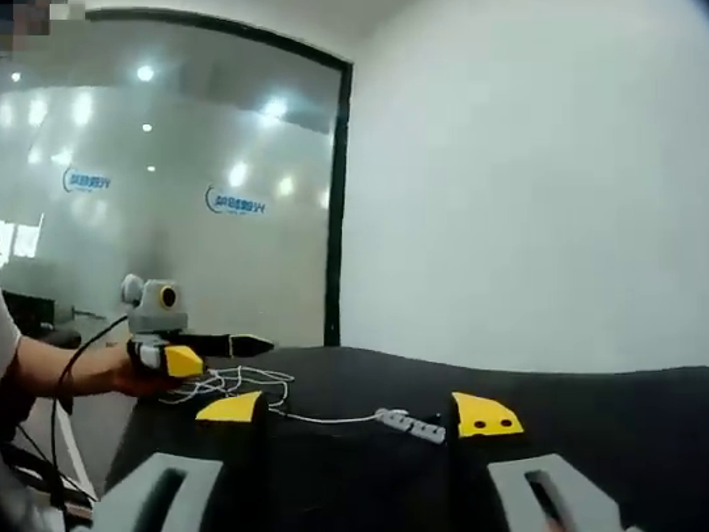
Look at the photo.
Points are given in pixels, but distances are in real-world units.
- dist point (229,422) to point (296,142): 1281 mm
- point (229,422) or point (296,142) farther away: point (296,142)
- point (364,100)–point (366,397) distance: 1303 mm
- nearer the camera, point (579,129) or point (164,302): point (164,302)
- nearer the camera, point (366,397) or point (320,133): point (366,397)
